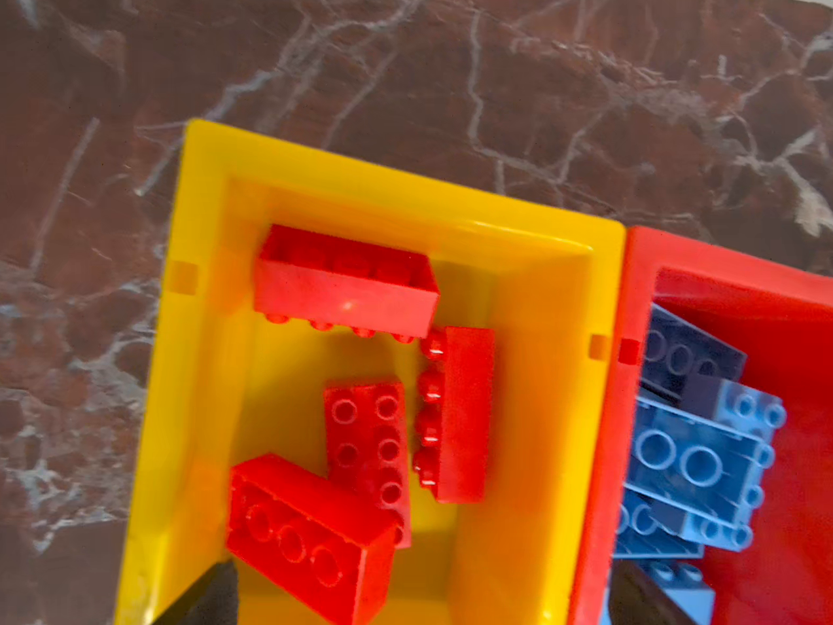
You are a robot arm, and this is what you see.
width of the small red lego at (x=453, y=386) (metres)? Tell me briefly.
0.030 m, roughly.
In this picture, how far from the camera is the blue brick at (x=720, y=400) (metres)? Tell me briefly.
That's 0.181 m.
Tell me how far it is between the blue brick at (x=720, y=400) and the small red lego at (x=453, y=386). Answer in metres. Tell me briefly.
My estimate is 0.111 m.
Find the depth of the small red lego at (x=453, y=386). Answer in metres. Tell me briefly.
It's 0.174 m away.
